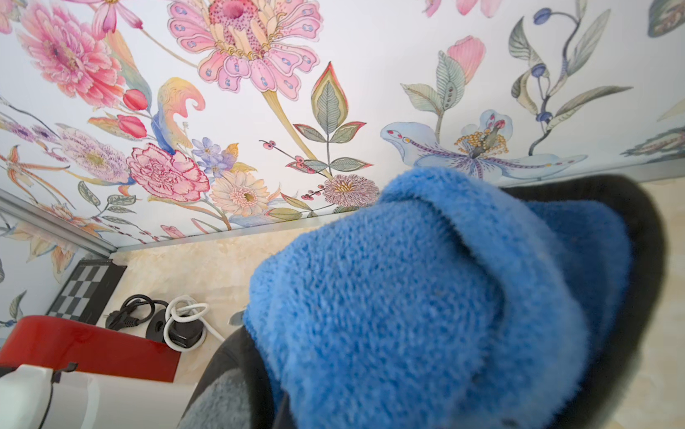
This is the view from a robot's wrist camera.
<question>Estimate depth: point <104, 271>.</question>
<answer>602 millimeters</answer>
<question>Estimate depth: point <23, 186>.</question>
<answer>527 millimeters</answer>
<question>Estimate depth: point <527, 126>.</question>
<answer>322 millimeters</answer>
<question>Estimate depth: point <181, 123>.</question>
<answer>360 millimeters</answer>
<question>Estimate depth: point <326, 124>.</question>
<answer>342 millimeters</answer>
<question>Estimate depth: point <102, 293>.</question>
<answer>577 millimeters</answer>
